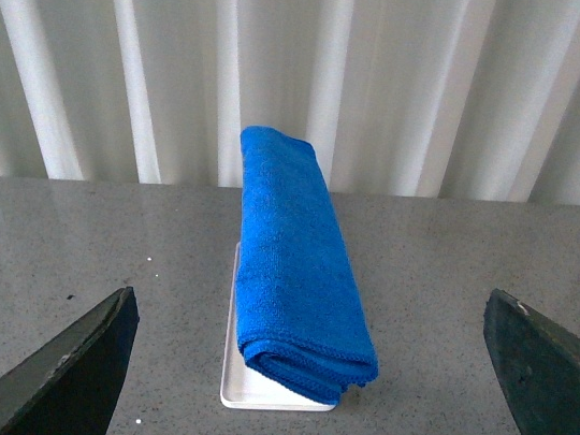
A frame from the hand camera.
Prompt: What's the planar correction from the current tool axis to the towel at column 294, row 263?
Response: Right by 1.4 cm, down by 13.9 cm

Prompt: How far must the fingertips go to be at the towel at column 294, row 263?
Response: About 24.9 cm

